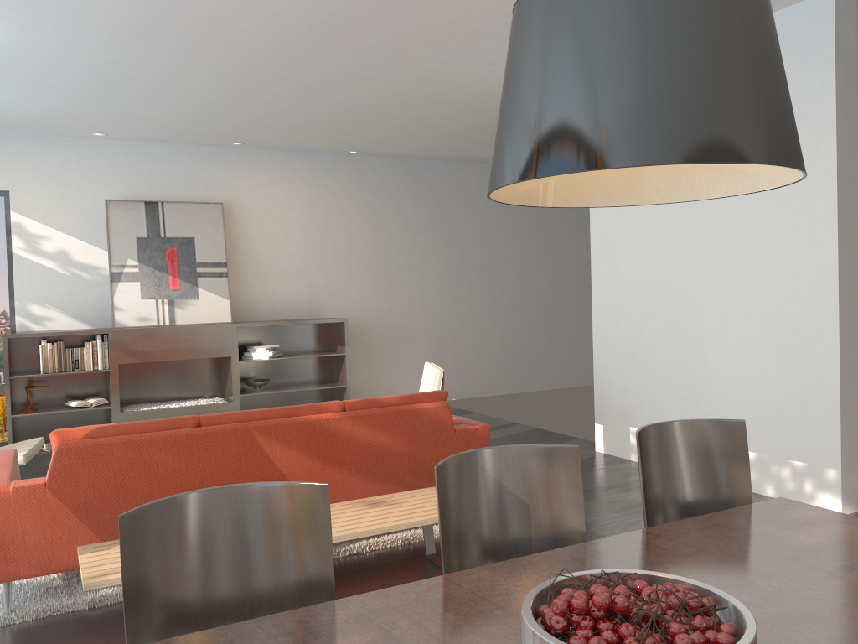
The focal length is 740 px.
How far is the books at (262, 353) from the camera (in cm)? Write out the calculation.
Opposite edges: (242, 356), (283, 353)
True span ~ 44.8 cm
Span in pixels = sqrt((283 - 242)**2 + (356 - 353)**2) = 41 px
Distance from the camera = focal length * true span / span in pixels = 740 * 44.8 / 41 = 808.6 cm
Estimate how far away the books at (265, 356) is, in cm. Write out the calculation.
Opposite edges: (242, 356), (283, 355)
True span ~ 45.7 cm
Span in pixels = sqrt((283 - 242)**2 + (356 - 355)**2) = 41 px
Distance from the camera = focal length * true span / span in pixels = 740 * 45.7 / 41 = 824.8 cm
